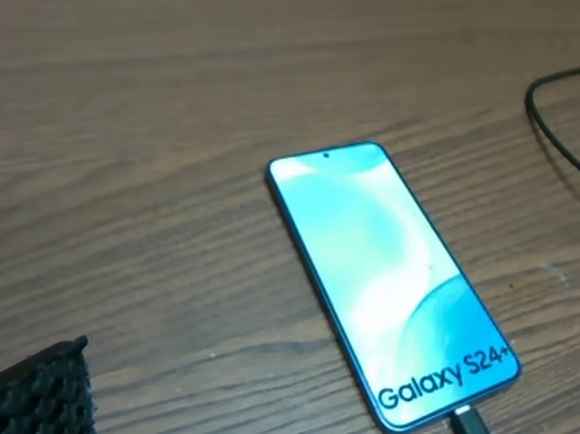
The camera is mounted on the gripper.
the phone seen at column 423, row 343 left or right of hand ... Right.
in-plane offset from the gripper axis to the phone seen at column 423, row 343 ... 36mm to the right, 101mm down.
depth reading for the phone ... 244mm.
